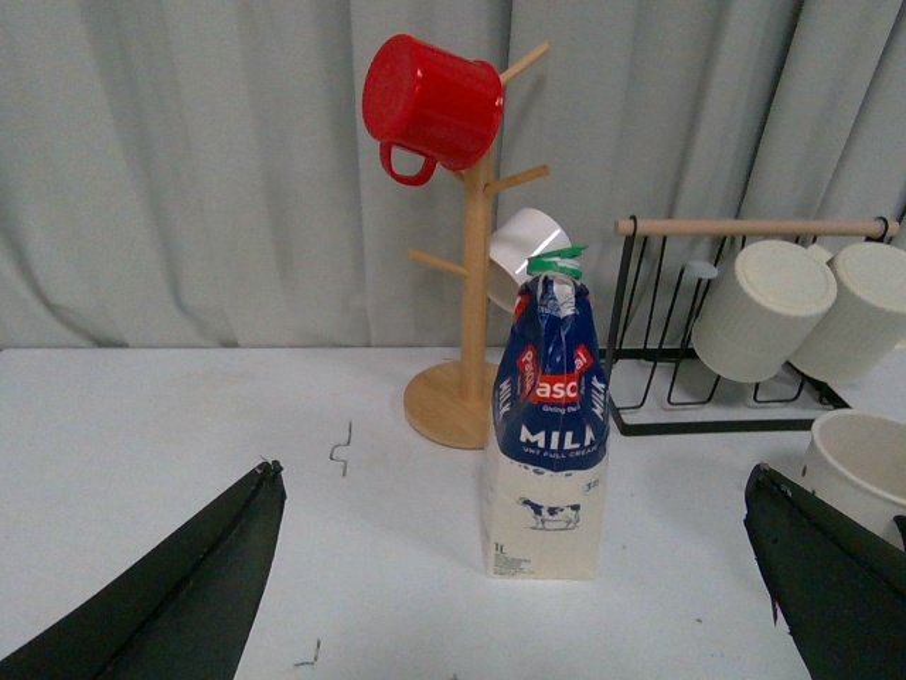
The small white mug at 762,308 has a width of 77 millimeters.
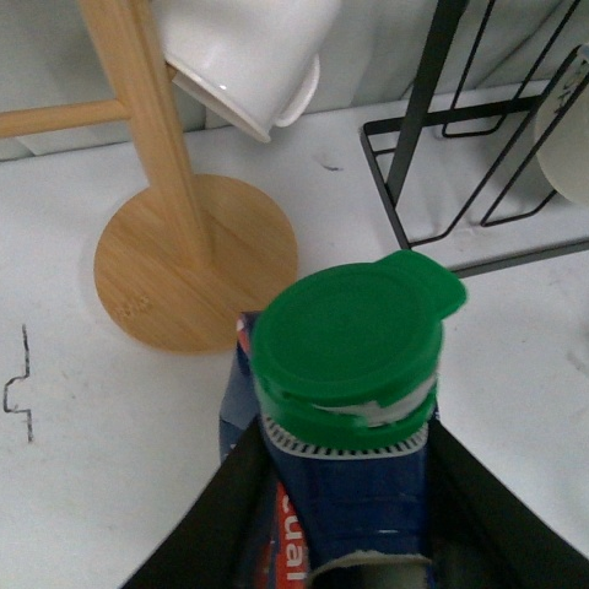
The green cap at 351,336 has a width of 28 millimeters.
